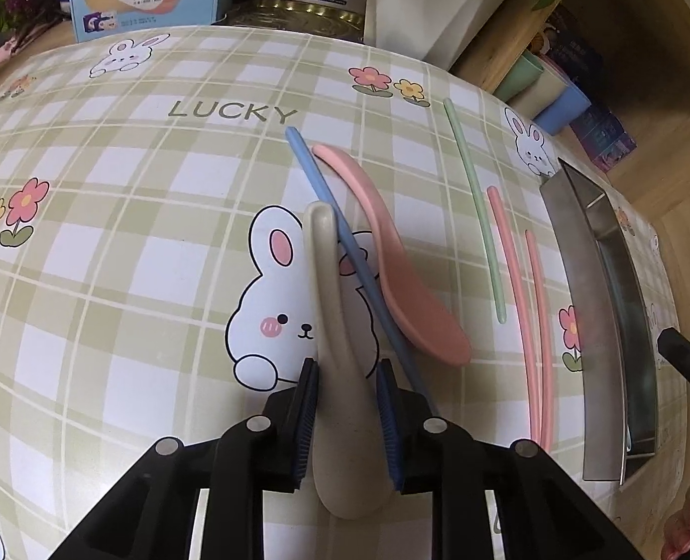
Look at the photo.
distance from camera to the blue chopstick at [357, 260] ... 158 millimeters.
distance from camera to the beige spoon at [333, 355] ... 126 millimeters.
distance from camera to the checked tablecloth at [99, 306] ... 112 millimeters.
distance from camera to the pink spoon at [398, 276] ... 149 millimeters.
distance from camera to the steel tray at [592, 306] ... 179 millimeters.
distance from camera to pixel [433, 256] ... 174 millimeters.
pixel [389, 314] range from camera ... 151 millimeters.
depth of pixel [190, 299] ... 127 millimeters.
